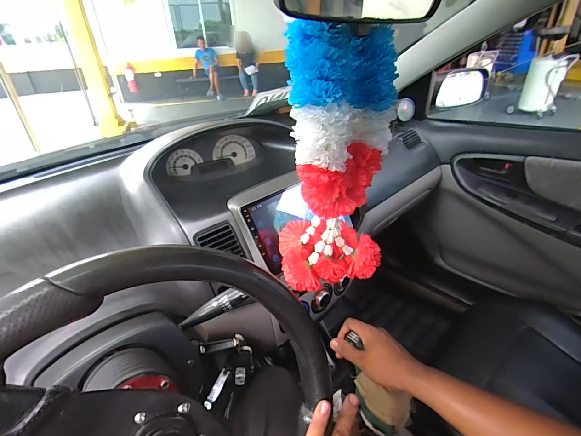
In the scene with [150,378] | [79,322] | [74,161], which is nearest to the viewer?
[150,378]

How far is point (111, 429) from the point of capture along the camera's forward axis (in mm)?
249

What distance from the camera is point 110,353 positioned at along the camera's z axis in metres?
0.380

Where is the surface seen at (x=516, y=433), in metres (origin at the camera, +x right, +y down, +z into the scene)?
(0.264, 0.251, 0.374)

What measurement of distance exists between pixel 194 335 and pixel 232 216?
20.6cm

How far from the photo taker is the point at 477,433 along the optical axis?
0.401 m

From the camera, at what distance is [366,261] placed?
454mm

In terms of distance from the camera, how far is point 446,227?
106.9 centimetres

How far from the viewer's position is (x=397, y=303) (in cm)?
123.7

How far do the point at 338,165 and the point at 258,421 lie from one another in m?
0.390

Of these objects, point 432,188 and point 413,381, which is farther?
point 432,188

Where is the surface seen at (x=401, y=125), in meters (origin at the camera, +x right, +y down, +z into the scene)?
(0.327, -0.274, 0.952)

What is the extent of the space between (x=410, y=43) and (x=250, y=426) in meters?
0.920

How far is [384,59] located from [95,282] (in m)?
0.352

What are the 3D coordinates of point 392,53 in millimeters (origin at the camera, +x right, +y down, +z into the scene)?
(114, -185, 362)

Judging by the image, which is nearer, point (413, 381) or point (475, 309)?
point (413, 381)

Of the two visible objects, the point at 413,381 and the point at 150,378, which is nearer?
the point at 150,378

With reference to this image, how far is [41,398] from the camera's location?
214mm

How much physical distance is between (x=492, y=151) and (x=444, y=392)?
28.44 inches

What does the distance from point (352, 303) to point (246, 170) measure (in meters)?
0.739

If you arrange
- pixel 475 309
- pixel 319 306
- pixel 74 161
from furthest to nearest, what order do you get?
pixel 475 309, pixel 74 161, pixel 319 306

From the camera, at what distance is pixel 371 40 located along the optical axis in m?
0.351

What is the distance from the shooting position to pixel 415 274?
1.168 meters
